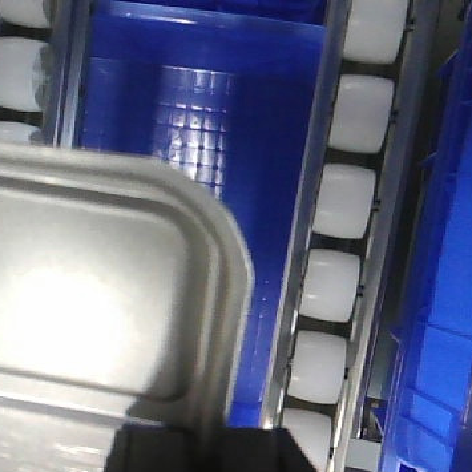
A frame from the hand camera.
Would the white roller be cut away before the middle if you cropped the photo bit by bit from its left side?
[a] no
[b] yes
a

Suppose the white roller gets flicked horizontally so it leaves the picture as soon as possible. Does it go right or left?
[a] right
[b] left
a

